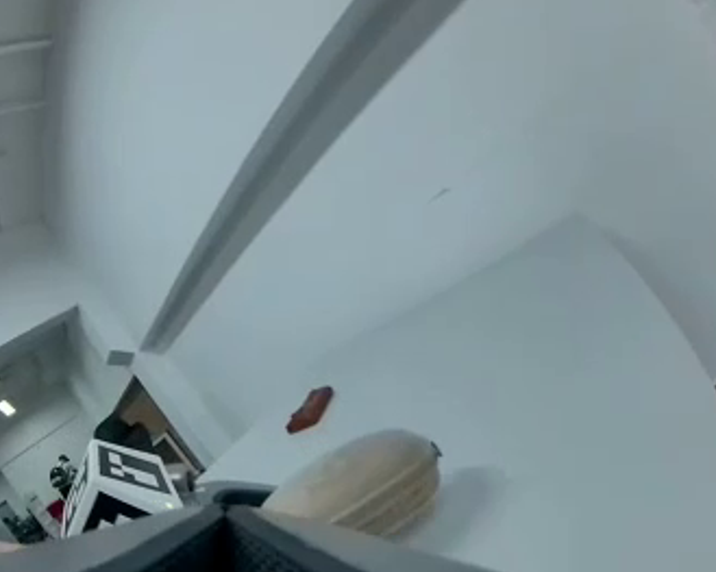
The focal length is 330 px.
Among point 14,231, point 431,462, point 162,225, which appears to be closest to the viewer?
point 431,462

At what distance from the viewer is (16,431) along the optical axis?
8.832 feet

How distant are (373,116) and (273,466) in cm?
98.0

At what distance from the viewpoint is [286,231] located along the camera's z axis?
128.1 cm

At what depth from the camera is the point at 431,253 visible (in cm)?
108.6

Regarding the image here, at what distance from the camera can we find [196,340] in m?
1.867

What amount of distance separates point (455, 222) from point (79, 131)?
188.6cm

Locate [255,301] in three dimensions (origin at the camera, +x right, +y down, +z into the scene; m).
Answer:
(-0.471, 0.065, 1.502)

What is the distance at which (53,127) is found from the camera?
140.0cm

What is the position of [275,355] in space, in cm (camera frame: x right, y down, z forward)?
(-40.0, 34.6, 159.1)

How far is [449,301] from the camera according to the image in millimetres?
928

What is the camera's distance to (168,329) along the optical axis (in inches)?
78.20

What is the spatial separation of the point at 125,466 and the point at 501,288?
2.475ft

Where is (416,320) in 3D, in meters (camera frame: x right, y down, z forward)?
(0.164, 0.094, 0.954)

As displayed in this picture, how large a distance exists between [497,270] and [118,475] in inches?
35.67

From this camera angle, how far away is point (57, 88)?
124.1 cm

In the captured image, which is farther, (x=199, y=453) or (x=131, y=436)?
(x=199, y=453)

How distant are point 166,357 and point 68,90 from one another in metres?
1.939

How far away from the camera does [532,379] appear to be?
1.277ft

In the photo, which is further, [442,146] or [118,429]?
[118,429]

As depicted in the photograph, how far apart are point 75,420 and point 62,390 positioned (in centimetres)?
55.3

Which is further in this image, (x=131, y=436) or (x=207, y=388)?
(x=207, y=388)

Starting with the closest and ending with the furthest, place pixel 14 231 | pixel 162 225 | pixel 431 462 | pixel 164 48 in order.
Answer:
pixel 431 462 < pixel 164 48 < pixel 162 225 < pixel 14 231
